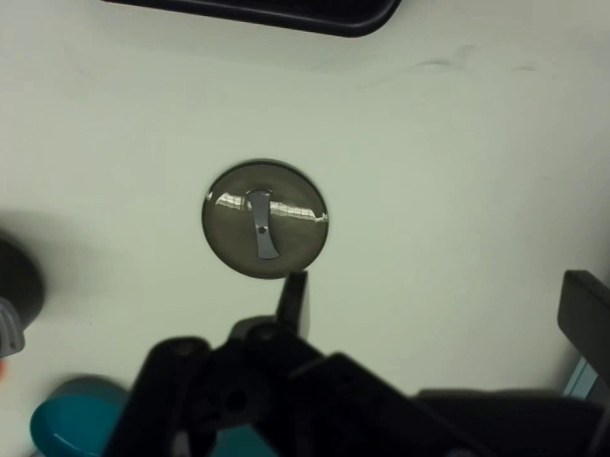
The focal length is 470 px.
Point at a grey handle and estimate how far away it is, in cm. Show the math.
Position in the image: (258, 195)
Endpoints: (258, 190), (268, 259)
Size in pixels = √((268 − 258)² + (259 − 190)²) = 70 px
Physical size ≈ 6.5 cm
Depth = focal length × physical size / size in pixels = 470 × 6.5 / 70 = 43.6 cm
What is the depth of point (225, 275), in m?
0.439
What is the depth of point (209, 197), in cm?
40.7
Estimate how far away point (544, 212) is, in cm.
41.1
